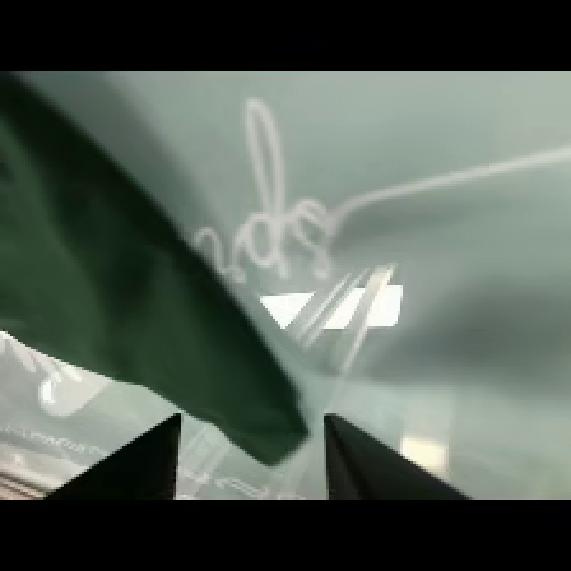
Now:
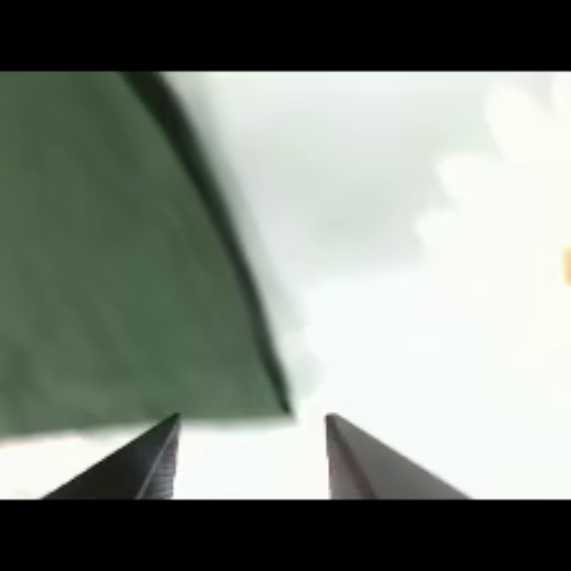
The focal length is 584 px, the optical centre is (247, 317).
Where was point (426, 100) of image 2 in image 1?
out of view
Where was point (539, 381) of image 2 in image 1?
out of view
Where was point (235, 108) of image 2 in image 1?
out of view
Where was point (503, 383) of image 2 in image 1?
out of view
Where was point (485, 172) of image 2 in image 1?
out of view
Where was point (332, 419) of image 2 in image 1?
on the gripper
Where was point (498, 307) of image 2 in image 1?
out of view
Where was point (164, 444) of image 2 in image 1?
on the gripper
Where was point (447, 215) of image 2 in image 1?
out of view
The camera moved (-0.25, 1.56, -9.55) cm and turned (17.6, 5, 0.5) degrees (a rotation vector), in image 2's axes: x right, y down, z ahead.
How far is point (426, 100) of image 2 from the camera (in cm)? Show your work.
Same point in image 1: out of view, so can't triangulate
Estimated depth ≈ 18.4 cm
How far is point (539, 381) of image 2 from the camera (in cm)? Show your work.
Same point in image 1: out of view, so can't triangulate
Estimated depth ≈ 20.0 cm
